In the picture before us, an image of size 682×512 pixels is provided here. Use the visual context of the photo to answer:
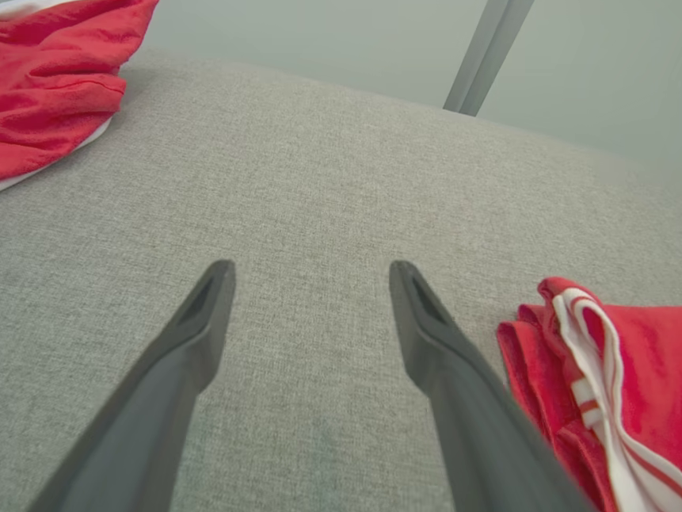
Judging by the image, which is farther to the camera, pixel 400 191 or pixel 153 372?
pixel 400 191

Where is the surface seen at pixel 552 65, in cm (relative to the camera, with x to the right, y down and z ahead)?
(33.9, -30.8, 65.0)

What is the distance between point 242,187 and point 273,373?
115mm

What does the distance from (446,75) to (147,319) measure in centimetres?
65.2

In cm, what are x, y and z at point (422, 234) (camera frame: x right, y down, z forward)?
(4.6, -1.2, 22.9)

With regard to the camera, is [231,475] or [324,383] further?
[324,383]

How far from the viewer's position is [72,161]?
0.20 m

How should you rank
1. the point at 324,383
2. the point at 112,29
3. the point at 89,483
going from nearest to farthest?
the point at 89,483
the point at 324,383
the point at 112,29

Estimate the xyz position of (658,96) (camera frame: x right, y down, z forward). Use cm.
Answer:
(52.4, -26.5, 67.4)

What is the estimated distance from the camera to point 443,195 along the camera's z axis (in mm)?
263

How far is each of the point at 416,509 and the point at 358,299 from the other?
0.09 m

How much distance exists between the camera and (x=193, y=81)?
12.25 inches

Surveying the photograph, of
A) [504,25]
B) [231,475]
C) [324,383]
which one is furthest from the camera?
[504,25]

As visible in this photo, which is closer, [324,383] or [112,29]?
[324,383]

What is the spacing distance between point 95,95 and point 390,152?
196 mm

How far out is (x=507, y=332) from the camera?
0.19 meters

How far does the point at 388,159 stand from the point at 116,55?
194 millimetres

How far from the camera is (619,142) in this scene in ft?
2.40

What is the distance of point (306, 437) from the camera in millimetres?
143

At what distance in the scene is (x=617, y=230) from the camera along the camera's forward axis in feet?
0.94

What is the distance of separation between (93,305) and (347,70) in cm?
61.2

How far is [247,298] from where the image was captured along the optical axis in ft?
0.57

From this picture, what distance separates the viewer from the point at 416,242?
22.3 centimetres
